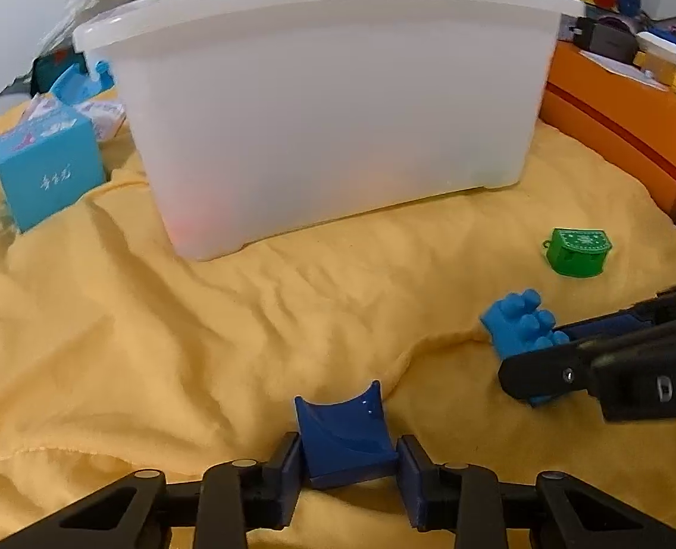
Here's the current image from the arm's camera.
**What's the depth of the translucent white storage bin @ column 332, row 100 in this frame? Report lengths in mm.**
200 millimetres

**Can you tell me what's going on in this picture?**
Black gripper jaws hold a dark blue plastic piece above a yellow cloth, with a translucent bin behind, a small green chest-shaped item to the right, and another gripper holding a lighter blue piece.

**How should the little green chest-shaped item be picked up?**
Grip it gently by its opposite sides, taking care not to snag the small loop on its left end.

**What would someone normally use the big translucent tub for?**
It is normally used for storing and carrying loose items.

